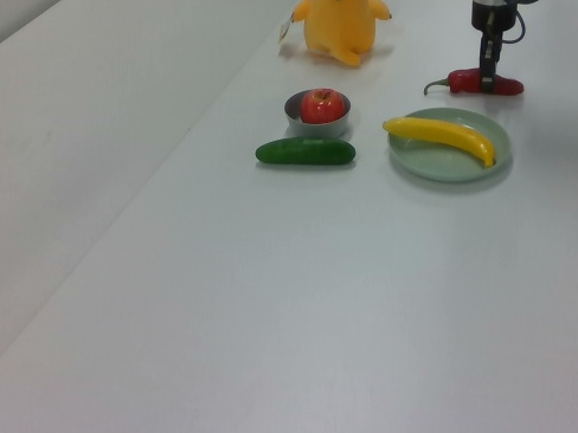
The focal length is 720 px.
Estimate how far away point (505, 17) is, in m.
1.22
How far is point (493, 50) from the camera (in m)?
1.25
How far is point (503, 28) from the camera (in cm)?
123.1
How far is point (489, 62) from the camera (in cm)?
124.1
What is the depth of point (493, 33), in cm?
123.5
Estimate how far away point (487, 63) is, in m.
1.24
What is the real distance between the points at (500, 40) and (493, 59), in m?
0.05
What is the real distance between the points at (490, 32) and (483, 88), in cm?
11.8
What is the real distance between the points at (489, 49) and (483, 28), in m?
0.04
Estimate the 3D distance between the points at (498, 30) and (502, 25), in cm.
1.1
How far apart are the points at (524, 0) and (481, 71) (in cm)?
21.3
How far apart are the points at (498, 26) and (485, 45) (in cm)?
4.0
